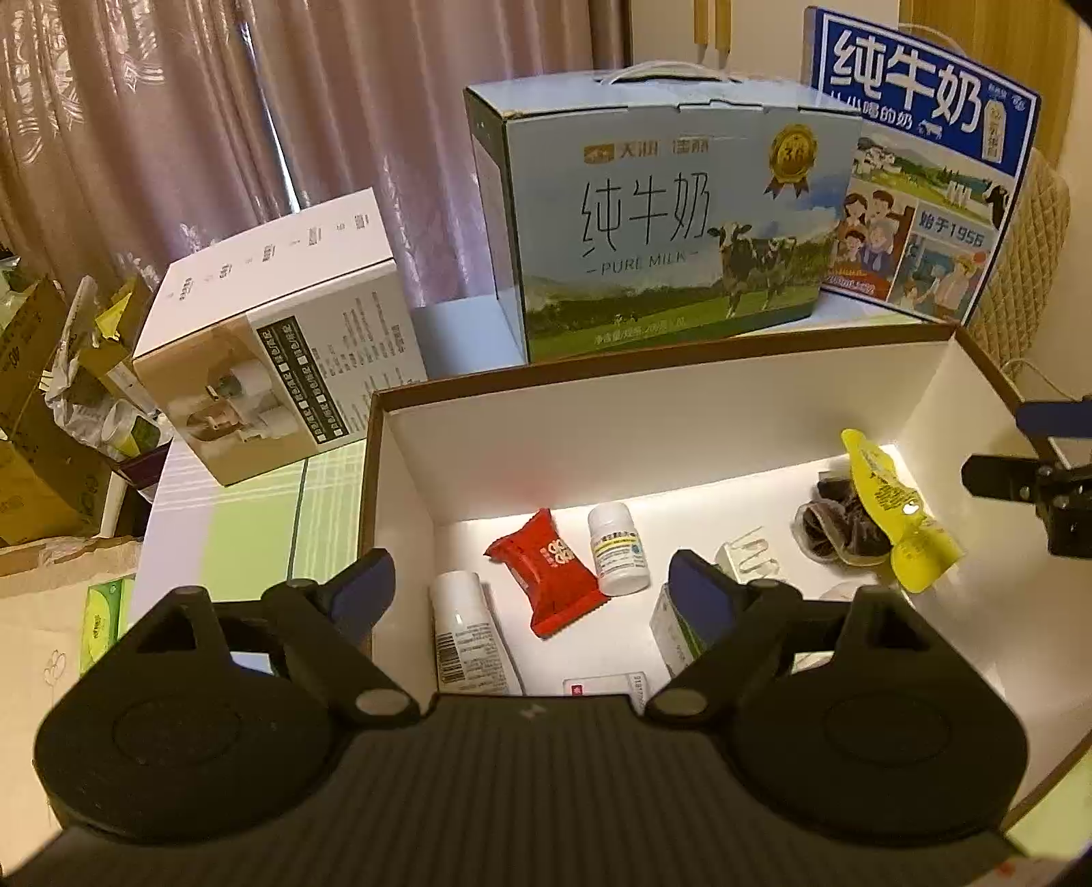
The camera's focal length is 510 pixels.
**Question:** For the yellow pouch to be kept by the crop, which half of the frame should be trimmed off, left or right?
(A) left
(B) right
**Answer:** A

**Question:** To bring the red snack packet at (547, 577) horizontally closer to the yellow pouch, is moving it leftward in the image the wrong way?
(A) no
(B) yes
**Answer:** B

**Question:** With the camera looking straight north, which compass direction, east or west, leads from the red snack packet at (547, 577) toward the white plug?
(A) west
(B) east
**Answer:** B

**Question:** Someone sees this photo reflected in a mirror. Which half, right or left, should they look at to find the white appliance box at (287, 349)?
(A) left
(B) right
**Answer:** B

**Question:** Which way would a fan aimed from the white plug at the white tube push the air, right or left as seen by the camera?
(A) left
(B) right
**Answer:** A

